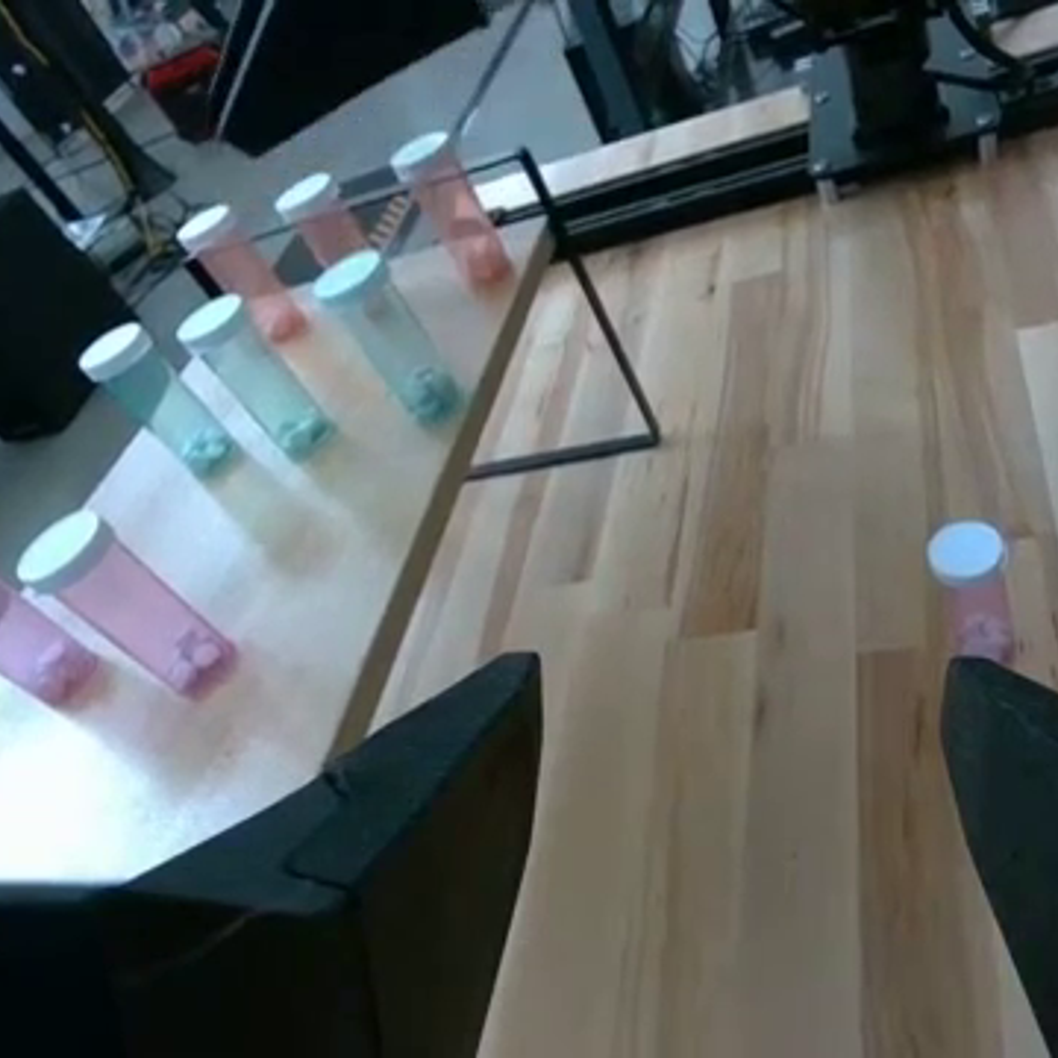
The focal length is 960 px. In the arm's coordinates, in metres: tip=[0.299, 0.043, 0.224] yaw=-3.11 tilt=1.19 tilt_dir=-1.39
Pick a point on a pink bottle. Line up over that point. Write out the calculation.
Pink bottle: pixel (83, 568)
Where the gripper would land: below the image
Gap right in the image ≈ -0.206 m
Gap up in the image ≈ 0.127 m
Image right, in the arm's axes = (cos(yaw), sin(yaw)) = (cos(-3.11), sin(-3.11)) = (-1.000, -0.032)
Image up, in the arm's axes = (-sin(yaw), cos(yaw)) = (0.032, -1.000)
Move = gap right · image right + gap up · image up = -0.206 · (-1.000, -0.032) + 0.127 · (0.032, -1.000) = (0.210, -0.120) m
Target = tip + move = (0.299, 0.043) + (0.210, -0.120) = (0.509, -0.077) m
Distance to move = √(0.210² + (-0.120)²) = 0.242 m
Lined up already (within 0.02 m)? 0.242 ≥ 0.02, so no
